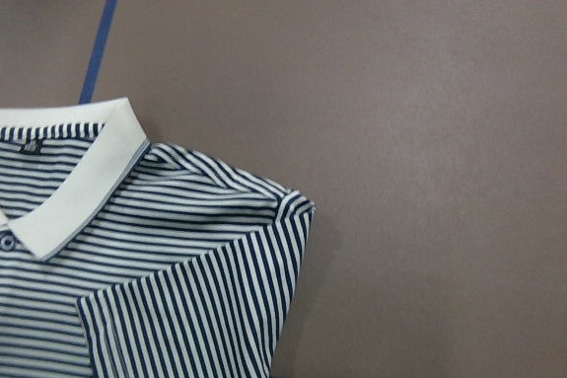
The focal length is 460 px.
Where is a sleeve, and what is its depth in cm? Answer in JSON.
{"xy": [182, 338], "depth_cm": 27.6}
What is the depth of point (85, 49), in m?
0.366
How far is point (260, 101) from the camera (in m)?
0.336
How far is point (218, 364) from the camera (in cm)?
27.0
